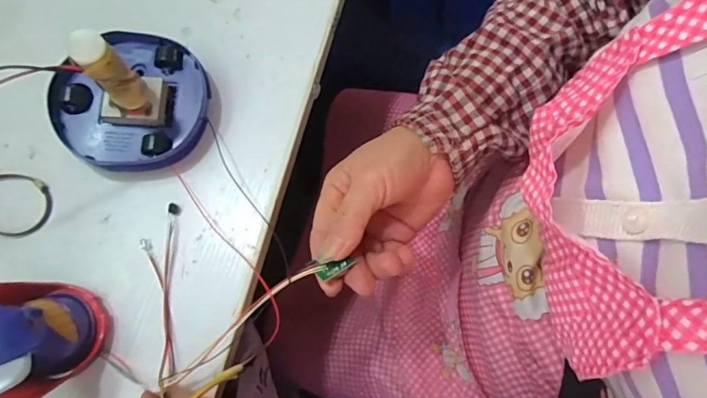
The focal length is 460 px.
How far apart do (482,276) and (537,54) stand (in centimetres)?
17.2

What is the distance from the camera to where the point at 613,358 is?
0.215 meters

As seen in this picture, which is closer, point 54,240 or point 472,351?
point 54,240

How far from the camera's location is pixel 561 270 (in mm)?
258

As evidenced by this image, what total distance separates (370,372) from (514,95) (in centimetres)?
31.2

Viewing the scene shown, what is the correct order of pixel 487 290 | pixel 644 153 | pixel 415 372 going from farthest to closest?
pixel 415 372 > pixel 487 290 > pixel 644 153

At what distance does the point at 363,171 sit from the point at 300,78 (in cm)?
12.4

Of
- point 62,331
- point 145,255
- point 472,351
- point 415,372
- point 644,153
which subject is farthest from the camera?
point 415,372

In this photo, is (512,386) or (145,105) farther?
(512,386)

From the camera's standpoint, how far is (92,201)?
34.4 centimetres

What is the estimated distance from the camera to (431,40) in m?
0.750

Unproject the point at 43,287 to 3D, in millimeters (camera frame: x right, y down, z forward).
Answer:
(-212, 60, 313)

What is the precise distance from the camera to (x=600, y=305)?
23.3 cm

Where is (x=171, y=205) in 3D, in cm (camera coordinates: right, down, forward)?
(-13.4, 0.5, 33.9)

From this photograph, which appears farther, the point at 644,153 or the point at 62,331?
the point at 62,331

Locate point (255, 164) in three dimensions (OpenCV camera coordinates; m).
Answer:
(-0.075, -0.026, 0.353)

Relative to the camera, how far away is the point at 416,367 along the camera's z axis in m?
0.459

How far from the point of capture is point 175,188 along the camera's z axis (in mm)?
346

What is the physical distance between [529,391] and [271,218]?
249mm

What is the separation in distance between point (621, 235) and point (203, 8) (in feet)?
1.163

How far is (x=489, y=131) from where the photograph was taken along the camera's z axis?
30.9 cm

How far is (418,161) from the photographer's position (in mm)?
295

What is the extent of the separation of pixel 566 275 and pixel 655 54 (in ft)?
0.393
